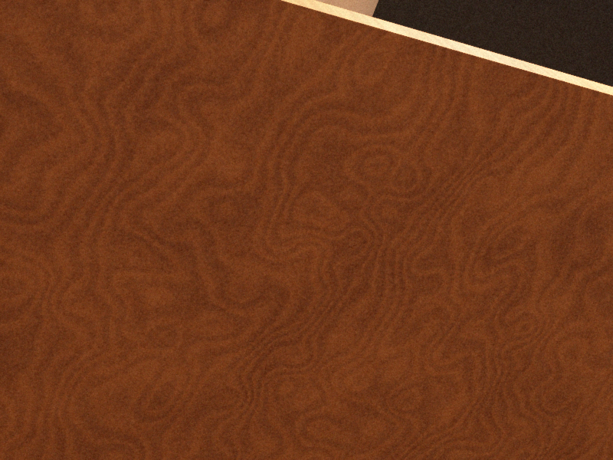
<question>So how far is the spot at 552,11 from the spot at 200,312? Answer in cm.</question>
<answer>30.6</answer>
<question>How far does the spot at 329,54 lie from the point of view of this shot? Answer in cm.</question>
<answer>47.6</answer>
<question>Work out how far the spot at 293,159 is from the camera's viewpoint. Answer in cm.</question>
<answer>50.1</answer>
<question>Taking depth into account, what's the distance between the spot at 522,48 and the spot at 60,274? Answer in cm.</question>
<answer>34.2</answer>
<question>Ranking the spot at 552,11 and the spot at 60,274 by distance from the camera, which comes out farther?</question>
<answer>spot at 552,11</answer>
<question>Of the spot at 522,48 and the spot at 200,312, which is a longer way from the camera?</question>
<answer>spot at 522,48</answer>
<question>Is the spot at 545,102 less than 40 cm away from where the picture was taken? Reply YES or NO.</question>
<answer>NO.</answer>
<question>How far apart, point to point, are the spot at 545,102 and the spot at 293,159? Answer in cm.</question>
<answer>14.5</answer>
